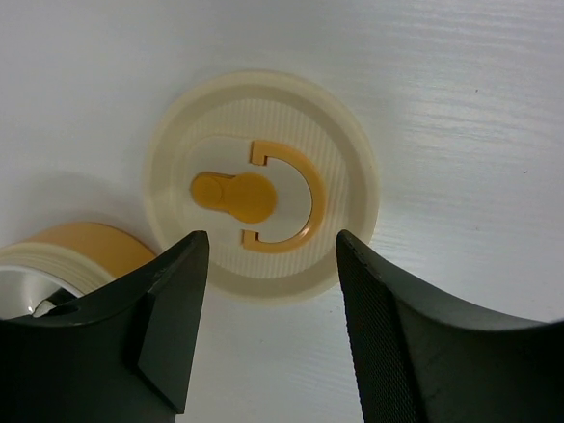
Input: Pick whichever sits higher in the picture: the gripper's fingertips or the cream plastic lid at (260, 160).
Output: the cream plastic lid at (260, 160)
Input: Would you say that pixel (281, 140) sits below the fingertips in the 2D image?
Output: no
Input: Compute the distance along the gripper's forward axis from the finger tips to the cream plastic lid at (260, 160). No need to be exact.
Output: 4 centimetres
